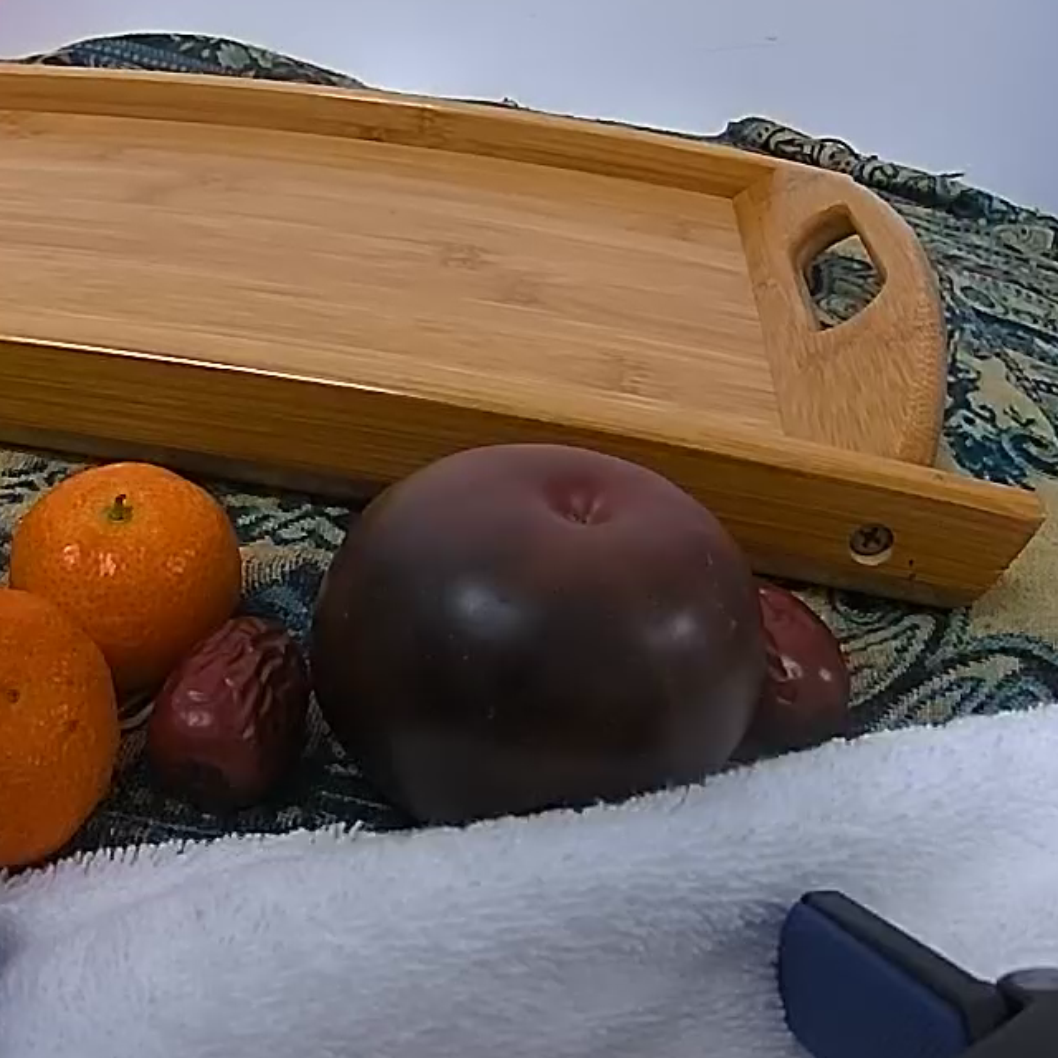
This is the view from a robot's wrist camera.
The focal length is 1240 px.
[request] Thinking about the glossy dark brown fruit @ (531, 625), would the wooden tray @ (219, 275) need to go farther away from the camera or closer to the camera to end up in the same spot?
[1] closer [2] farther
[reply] 1
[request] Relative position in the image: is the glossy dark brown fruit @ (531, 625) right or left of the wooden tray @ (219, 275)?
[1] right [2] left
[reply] 1
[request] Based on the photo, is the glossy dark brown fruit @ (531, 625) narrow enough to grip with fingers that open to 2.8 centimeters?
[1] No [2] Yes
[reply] 1
